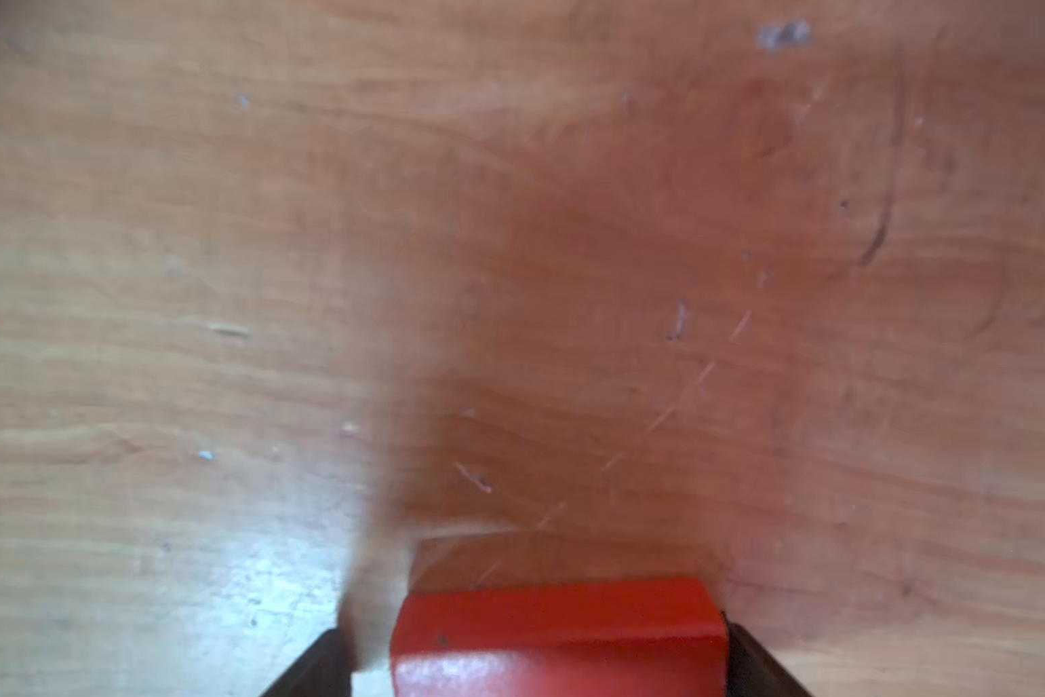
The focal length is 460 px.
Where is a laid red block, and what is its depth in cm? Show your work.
Location: (553, 677)
Opposite edges: (394, 688), (725, 666)
Size in the image = sqrt((725 - 394)**2 + (688 - 666)**2) = 332 px
Actual size ~ 6.2 cm
Distance = focal length * actual size / size in the image = 460 * 6.2 / 332 = 8.6 cm
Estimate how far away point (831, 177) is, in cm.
8.2
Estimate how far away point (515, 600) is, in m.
0.094
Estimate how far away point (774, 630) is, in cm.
10.3
